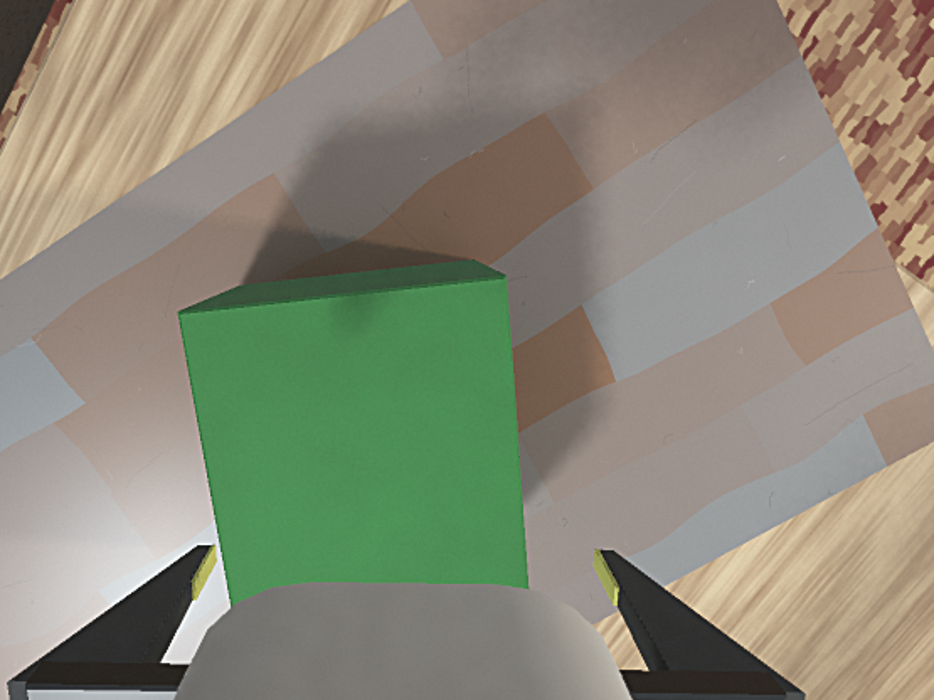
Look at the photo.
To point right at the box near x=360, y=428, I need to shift 1.2 cm left and 0.9 cm up.
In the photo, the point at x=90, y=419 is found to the left of the gripper.
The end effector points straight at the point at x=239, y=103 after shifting 6.0 cm left and 10.4 cm up.
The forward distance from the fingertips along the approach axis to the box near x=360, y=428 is 5.9 cm.
